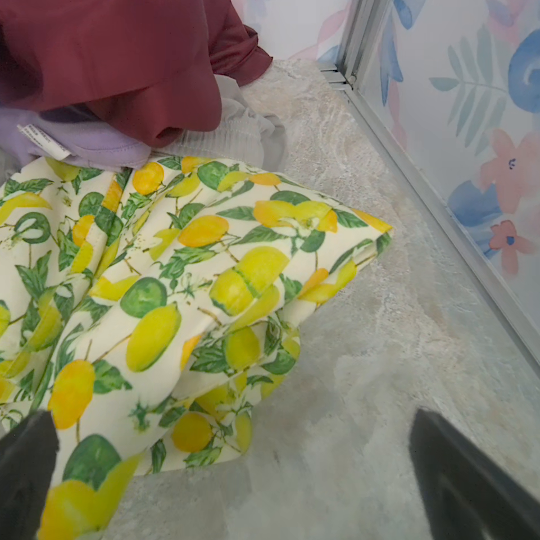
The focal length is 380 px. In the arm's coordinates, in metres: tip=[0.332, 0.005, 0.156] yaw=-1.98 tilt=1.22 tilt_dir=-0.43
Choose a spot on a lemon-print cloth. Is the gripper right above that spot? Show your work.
Lemon-print cloth: pixel (91, 337)
Spot straight below the gripper: (210, 515)
Gap right in the picture: about -0.050 m
Gap up in the picture: about 0.040 m
Picture right, in the arm's axes = (cos(yaw), sin(yaw)) = (cos(-1.98), sin(-1.98)) = (-0.398, -0.917)
Picture up, in the arm's axes = (-sin(yaw), cos(yaw)) = (0.917, -0.398)
Move = gap right * picture right + gap up * picture up = -0.050 * (-0.398, -0.917) + 0.040 * (0.917, -0.398) = (0.057, 0.030) m
Target = tip + move = (0.332, 0.005) + (0.057, 0.030) = (0.389, 0.035) m
Length of the move = sqrt(0.057^2 + 0.030^2) = 0.064 m
Lined up (within 0.02 m)? 0.064 >= 0.02, so no
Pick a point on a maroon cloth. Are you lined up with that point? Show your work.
Maroon cloth: pixel (113, 30)
Spot straight below the gripper: (210, 515)
Gap right in the picture: about -0.055 m
Gap up in the picture: about 0.149 m
Picture right, in the arm's axes = (cos(yaw), sin(yaw)) = (cos(-1.98), sin(-1.98)) = (-0.398, -0.917)
Picture up, in the arm's axes = (-sin(yaw), cos(yaw)) = (0.917, -0.398)
Move = gap right * picture right + gap up * picture up = -0.055 * (-0.398, -0.917) + 0.149 * (0.917, -0.398) = (0.159, -0.009) m
Target = tip + move = (0.332, 0.005) + (0.159, -0.009) = (0.491, -0.004) m
Length of the move = sqrt(0.159^2 + (-0.009)^2) = 0.159 m
Lined up (within 0.02 m)? 0.159 >= 0.02, so no
